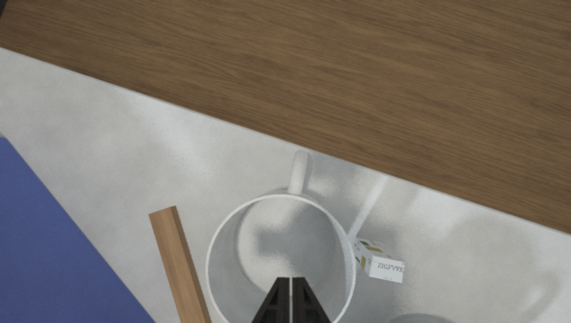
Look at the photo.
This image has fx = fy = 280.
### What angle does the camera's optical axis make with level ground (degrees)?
87

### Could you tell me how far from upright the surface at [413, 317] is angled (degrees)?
4

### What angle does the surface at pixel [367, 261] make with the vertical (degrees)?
0

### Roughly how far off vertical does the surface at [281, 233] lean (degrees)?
90

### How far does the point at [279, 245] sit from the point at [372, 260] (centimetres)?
8

